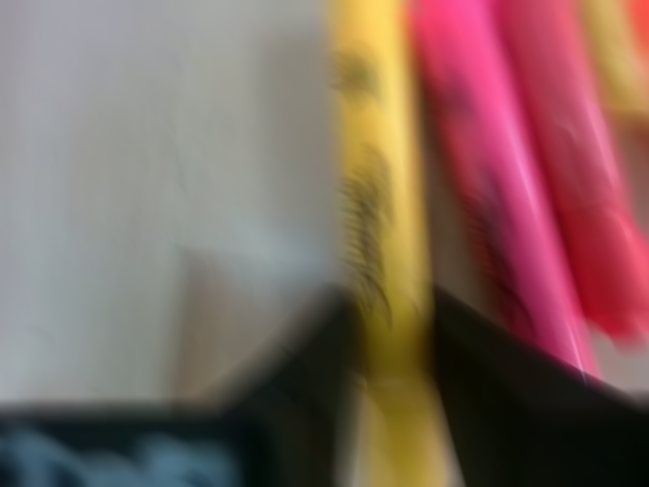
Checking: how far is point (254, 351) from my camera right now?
104 mm
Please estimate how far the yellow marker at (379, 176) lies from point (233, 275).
41 mm
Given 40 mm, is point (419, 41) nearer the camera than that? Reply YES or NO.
NO
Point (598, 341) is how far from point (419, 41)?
80 mm
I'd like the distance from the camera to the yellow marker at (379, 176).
90 mm
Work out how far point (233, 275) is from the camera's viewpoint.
104 mm
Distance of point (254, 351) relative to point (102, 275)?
41 mm
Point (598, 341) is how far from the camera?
96 mm
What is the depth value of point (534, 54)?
94 mm
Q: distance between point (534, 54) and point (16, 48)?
122 mm
